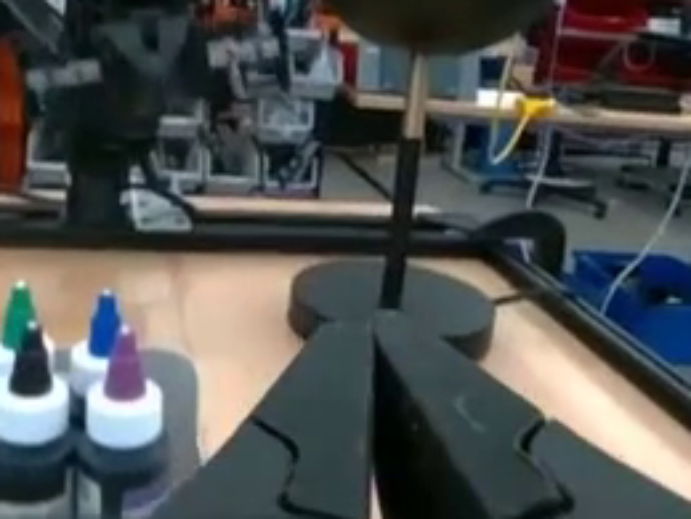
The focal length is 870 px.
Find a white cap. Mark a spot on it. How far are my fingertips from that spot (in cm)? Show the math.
Where the fingertips would meet: at (367, 344), depth ≈ 10.9 cm
White cap: at (123, 421), depth ≈ 30.3 cm
Forward = object depth − fingertip depth = 30.3 − 10.9 = 19.4 cm
Right of the fingertips ≈ -6.7 cm
Down from the fingertips ≈ 6.0 cm
Total distance = √(forward² + right² + down²) = √(19.4² + (-6.7)² + 6.0²) = 21.4 cm
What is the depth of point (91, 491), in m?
0.307
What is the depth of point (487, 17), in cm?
54.6
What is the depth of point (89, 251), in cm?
74.4
